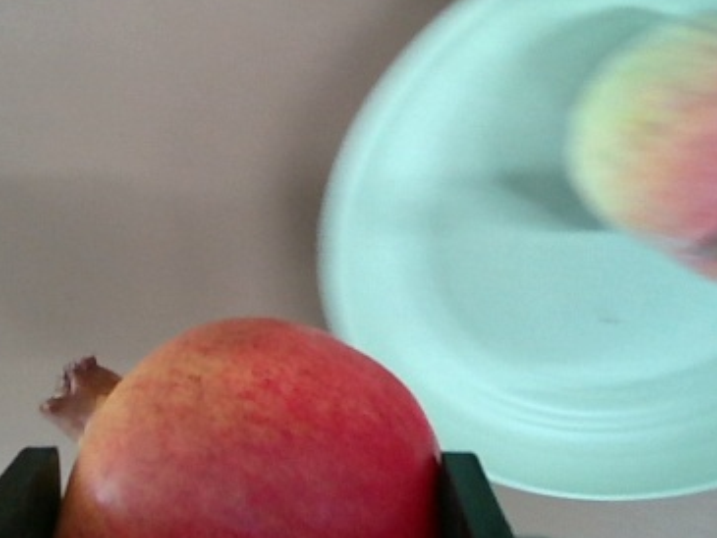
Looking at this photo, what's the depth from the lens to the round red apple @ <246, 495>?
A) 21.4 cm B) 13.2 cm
B
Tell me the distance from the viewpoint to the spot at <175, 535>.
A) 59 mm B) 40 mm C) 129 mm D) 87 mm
C
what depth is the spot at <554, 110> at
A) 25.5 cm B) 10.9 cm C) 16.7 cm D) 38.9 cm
A
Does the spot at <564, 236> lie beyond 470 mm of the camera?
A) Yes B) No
B
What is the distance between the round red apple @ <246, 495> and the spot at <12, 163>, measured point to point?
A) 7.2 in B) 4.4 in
A
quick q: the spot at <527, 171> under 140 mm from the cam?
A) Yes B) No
B
